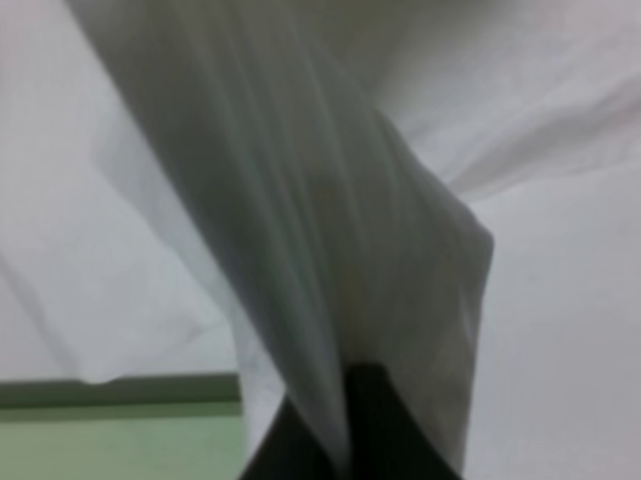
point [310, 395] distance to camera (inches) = 4.4
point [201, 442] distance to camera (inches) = 11.7
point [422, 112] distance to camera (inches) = 8.3
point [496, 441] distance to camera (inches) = 10.9
